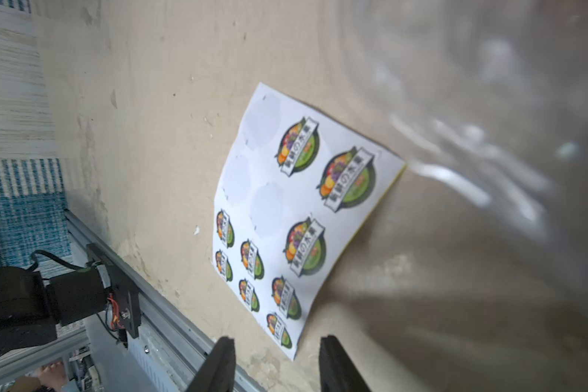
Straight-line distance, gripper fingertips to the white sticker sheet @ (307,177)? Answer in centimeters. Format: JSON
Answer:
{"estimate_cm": 6.6}
